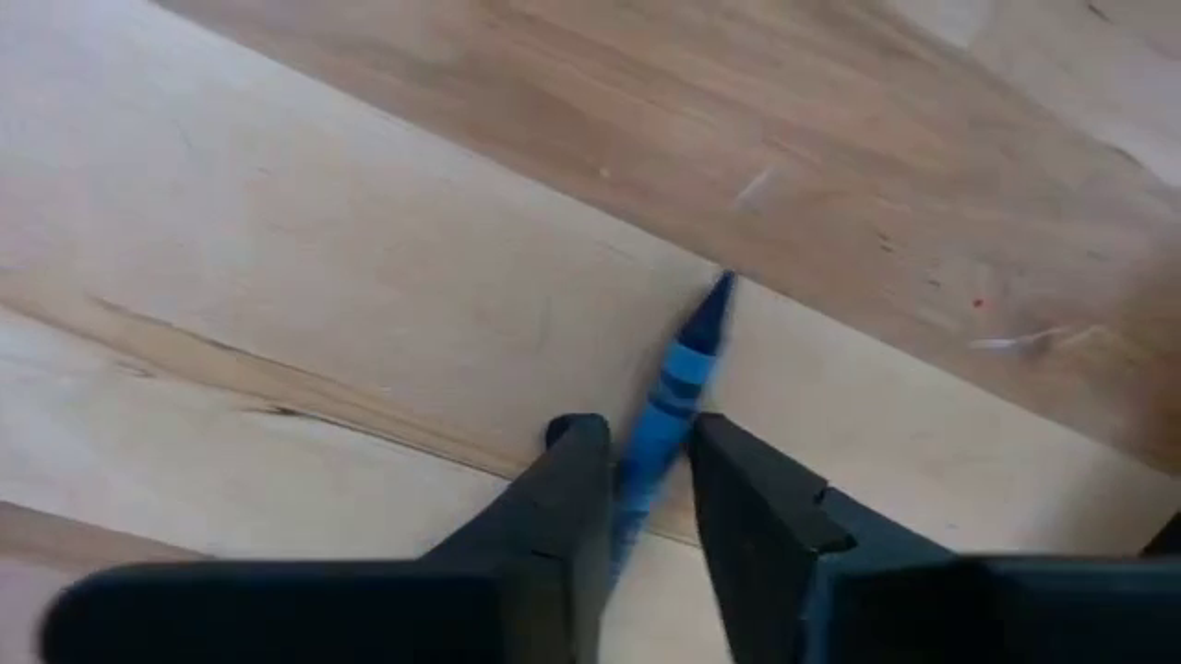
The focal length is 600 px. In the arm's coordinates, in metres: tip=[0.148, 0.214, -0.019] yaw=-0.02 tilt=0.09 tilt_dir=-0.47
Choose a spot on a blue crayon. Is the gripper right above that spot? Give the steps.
Blue crayon: at (694, 349)
Spot straight below the gripper: (660, 434)
Error right in the image ≈ 0.005 m
Error up in the image ≈ 0.019 m
Image right, in the arm's axes = (cos(yaw), sin(yaw)) = (cos(-0.02), sin(-0.02)) = (1.000, -0.020)
Image up, in the arm's axes = (-sin(yaw), cos(yaw)) = (0.020, 1.000)
Move = error right × image right + error up × image up = 0.005 × (1.000, -0.020) + 0.019 × (0.020, 1.000) = (0.005, 0.019) m
Target = tip + move = (0.148, 0.214) + (0.005, 0.019) = (0.153, 0.233) m
Length of the move = √(0.005² + 0.019²) = 0.01965 m
Lined up (within 0.02 m)? 0.01965 < 0.02, so yes
